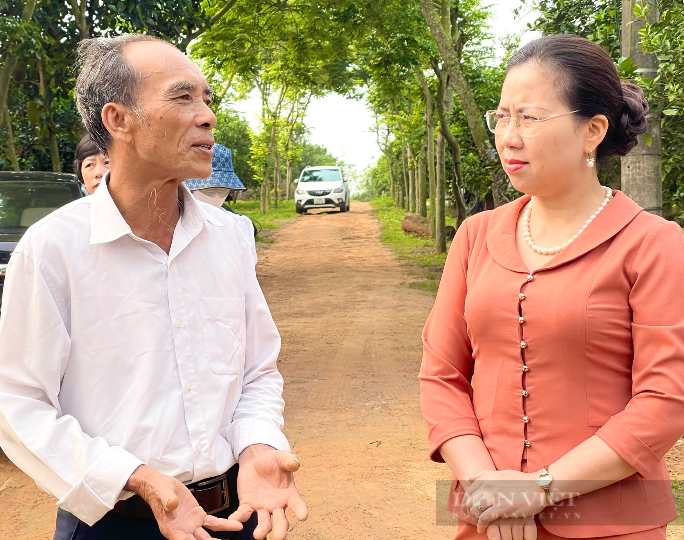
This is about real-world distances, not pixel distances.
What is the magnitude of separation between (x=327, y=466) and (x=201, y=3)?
28.7 feet

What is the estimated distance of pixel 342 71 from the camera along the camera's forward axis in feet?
64.9

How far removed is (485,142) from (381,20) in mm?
4734

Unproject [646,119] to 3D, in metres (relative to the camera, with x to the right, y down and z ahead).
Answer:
(0.83, -0.41, 2.17)

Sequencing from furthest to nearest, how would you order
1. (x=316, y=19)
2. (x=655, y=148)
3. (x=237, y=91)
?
1. (x=237, y=91)
2. (x=316, y=19)
3. (x=655, y=148)

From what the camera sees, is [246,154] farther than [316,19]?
Yes

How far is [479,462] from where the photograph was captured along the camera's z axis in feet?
6.70

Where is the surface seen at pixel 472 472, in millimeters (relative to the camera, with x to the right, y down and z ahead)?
(330, 512, 2022)

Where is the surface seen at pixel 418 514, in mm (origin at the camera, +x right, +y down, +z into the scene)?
(400, 1282, 4187)

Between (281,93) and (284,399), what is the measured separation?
24.7 metres

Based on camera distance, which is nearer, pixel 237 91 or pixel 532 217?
pixel 532 217

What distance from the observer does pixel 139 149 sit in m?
2.08

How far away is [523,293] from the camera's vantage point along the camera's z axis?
2.04 meters

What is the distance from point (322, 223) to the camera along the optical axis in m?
27.7

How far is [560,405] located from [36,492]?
363 cm

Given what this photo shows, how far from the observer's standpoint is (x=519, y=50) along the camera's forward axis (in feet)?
7.16

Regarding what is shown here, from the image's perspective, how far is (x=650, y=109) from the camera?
5.62 metres

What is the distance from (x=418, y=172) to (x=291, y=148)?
15.2 metres

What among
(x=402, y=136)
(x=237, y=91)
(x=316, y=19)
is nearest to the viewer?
(x=316, y=19)

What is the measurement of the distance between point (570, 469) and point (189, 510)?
907 millimetres

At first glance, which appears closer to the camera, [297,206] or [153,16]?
[153,16]

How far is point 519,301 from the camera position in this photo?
204cm

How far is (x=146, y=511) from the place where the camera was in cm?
195
